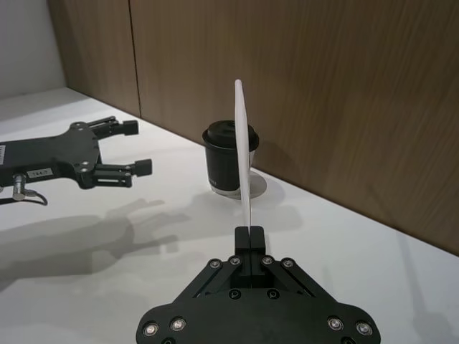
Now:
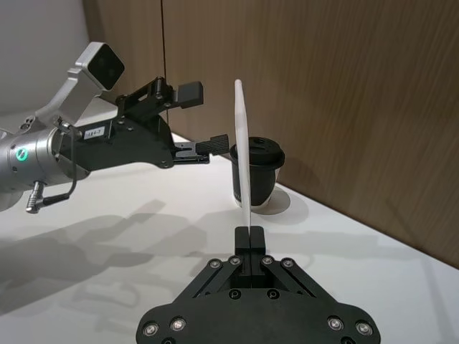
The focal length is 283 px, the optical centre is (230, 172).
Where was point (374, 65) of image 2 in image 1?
[345, 41]
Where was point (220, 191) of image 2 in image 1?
[194, 178]
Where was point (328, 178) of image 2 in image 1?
[304, 161]
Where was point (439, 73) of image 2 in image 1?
[408, 47]
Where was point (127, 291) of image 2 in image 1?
[95, 284]
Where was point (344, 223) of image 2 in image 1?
[320, 205]
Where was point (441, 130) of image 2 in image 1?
[411, 106]
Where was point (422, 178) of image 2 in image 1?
[394, 155]
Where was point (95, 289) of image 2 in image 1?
[61, 284]
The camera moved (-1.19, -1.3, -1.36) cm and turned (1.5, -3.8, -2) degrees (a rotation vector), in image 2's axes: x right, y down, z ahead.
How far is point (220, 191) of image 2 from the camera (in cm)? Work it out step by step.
Match in image 1: (194, 178)
Lens distortion: small
Without the rotation = (194, 178) rotated by (-1.5, 3.8, 2) degrees = (213, 184)
Shift in x = 213 - 220 = -7 px, too small to triangulate
Depth ≈ 52.1 cm
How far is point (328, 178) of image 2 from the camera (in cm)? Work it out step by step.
Match in image 1: (304, 161)
Lens distortion: small
Without the rotation = (304, 161) rotated by (-1.5, 3.8, 2) degrees = (325, 171)
Shift in y = 171 - 178 = -7 px, too small to triangulate
Depth ≈ 48.2 cm
